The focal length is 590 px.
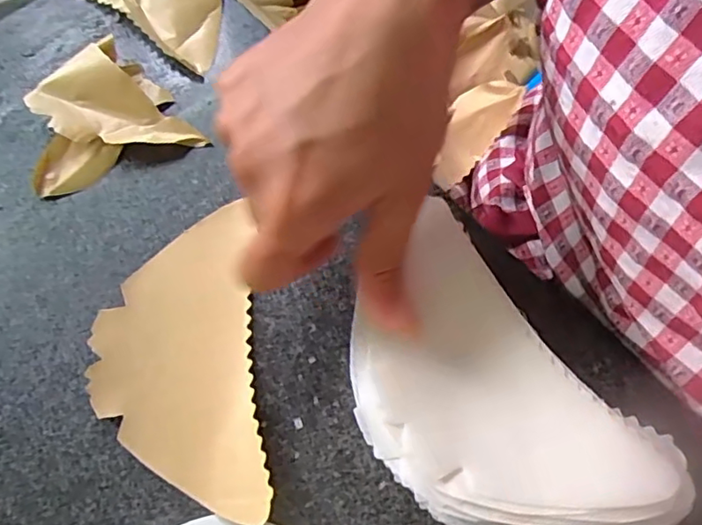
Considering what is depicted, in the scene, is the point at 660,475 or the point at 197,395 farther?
the point at 197,395

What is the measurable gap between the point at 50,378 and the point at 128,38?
0.21m

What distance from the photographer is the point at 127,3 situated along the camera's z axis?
1.183 feet

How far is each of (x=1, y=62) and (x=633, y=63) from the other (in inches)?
13.55

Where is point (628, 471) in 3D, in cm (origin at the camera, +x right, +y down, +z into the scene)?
(10.7, 8.1, 22.7)

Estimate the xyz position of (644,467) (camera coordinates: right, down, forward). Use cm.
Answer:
(11.4, 8.0, 22.8)

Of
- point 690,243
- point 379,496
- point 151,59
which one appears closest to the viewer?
point 690,243

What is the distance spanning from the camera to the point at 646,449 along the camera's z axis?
0.757 feet

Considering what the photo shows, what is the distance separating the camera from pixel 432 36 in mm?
211

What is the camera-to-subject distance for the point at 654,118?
0.18 m

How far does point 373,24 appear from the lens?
0.20 m

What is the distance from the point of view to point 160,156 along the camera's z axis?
315 mm

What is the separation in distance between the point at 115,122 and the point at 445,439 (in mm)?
238

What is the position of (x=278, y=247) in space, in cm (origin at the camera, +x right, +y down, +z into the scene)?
(-2.7, -0.6, 21.9)

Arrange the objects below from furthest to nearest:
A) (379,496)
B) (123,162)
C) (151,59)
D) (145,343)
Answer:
(151,59), (123,162), (145,343), (379,496)

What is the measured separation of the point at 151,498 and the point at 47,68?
10.10 inches

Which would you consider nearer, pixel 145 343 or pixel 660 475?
pixel 660 475

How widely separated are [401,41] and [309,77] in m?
0.04

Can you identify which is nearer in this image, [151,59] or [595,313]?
[595,313]

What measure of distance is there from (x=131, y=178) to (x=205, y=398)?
5.08 inches

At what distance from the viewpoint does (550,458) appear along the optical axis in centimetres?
23.1

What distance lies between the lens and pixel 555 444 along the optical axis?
0.763ft

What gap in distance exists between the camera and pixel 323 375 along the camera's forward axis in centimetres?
26.6
